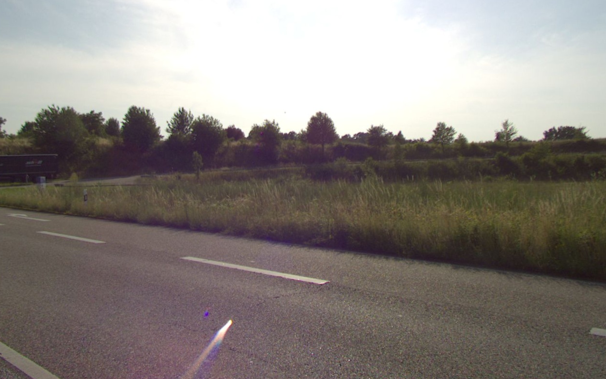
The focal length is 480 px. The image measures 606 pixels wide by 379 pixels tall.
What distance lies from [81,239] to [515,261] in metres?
9.06

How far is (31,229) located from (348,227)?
917cm

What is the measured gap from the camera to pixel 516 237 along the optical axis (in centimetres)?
874

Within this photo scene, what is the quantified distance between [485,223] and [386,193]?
4.16 meters

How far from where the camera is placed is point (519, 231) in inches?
351

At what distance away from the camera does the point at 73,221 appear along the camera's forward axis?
16.2m

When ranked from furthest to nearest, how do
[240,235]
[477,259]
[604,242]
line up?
[240,235] → [477,259] → [604,242]

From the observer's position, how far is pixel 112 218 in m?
16.6

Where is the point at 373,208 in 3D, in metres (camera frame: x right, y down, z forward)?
(1.55, 0.41, 11.09)

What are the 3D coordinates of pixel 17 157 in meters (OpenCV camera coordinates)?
(-40.19, -4.24, 63.66)

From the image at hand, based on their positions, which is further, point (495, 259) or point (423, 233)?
point (423, 233)

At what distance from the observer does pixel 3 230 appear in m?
12.9

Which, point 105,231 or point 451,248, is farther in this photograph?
point 105,231

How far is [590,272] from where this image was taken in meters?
7.72

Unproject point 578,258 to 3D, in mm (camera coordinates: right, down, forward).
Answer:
(4140, 998, 7965)

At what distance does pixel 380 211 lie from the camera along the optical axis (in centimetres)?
1082

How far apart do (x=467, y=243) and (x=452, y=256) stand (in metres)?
0.40

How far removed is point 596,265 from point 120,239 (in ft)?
30.7

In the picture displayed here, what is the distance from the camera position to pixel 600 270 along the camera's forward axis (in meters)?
7.70

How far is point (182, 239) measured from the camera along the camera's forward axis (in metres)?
11.6

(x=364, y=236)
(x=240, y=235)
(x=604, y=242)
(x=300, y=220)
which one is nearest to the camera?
(x=604, y=242)

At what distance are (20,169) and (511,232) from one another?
231 ft

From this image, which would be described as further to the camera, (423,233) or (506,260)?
(423,233)
